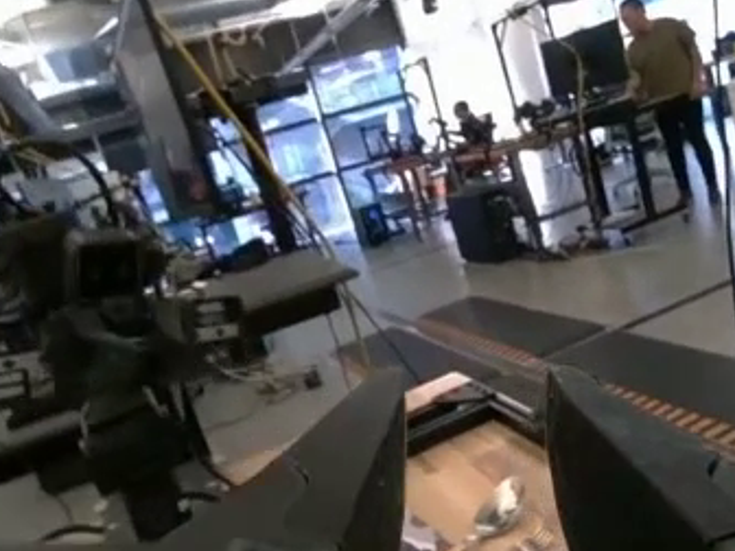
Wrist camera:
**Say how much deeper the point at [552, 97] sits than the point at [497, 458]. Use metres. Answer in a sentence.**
Relative to the camera, the point at [552, 97] is deeper than the point at [497, 458] by 3.76 meters.

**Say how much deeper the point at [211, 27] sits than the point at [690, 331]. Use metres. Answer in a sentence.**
Relative to the camera, the point at [211, 27] is deeper than the point at [690, 331] by 2.37 meters.

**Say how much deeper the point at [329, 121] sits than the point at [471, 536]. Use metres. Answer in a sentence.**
Relative to the camera, the point at [329, 121] is deeper than the point at [471, 536] by 4.74 meters.

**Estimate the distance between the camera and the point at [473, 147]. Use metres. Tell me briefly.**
The depth of the point at [473, 147] is 5.06 meters.

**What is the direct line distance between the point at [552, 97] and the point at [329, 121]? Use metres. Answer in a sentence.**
Measured point to point, the point at [552, 97] and the point at [329, 121] are 1.70 meters apart.

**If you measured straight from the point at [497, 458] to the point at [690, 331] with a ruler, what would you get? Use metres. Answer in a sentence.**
The point at [497, 458] and the point at [690, 331] sit about 2.47 meters from each other.

